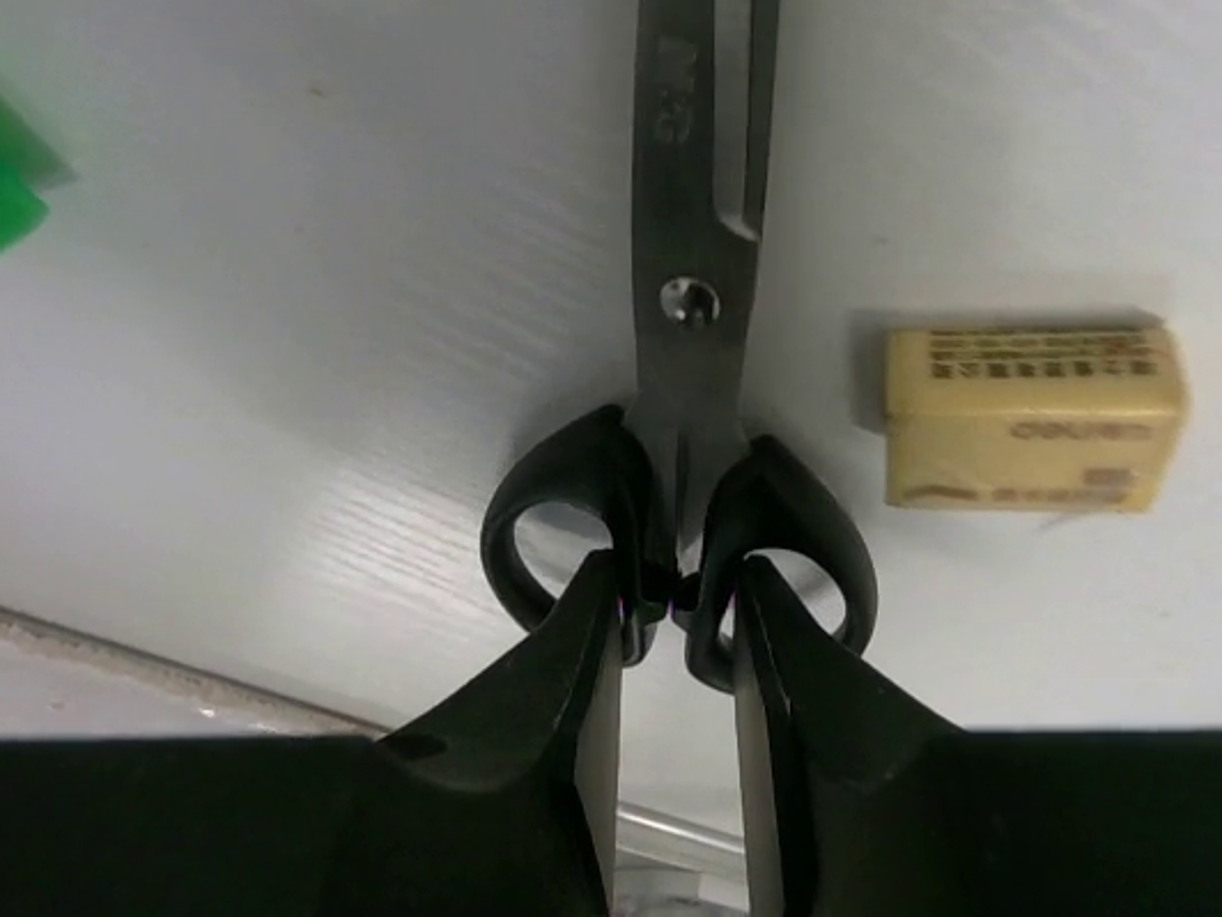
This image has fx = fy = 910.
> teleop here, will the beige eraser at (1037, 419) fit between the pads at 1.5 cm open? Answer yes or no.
No.
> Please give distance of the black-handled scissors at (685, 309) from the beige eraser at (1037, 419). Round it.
Approx. 4 cm.
